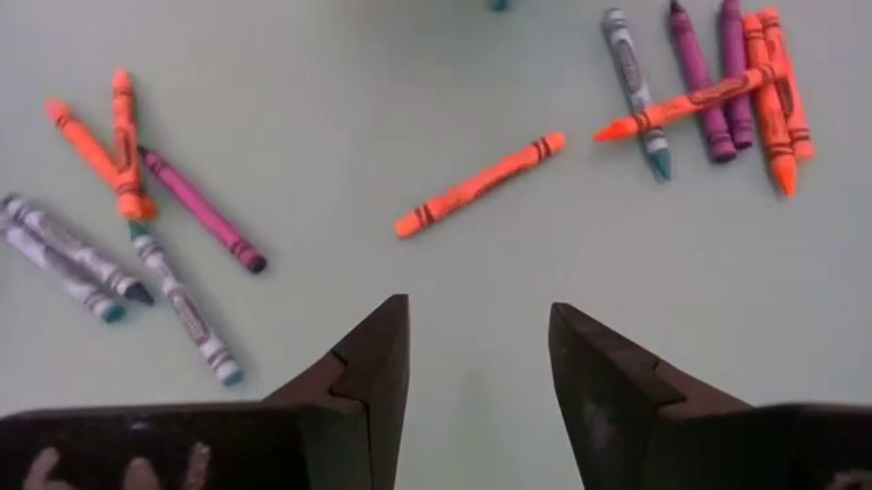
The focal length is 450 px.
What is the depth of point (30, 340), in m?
0.191
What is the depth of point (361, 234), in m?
0.198
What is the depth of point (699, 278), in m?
0.183
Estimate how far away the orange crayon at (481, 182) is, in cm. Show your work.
Real size ≈ 8.8 cm
Endpoints: (395, 232), (565, 135)
Size in pixels = √((565 − 395)² + (232 − 135)²) = 196 px
Depth = focal length × real size / size in pixels = 450 × 8.8 / 196 = 20.2 cm
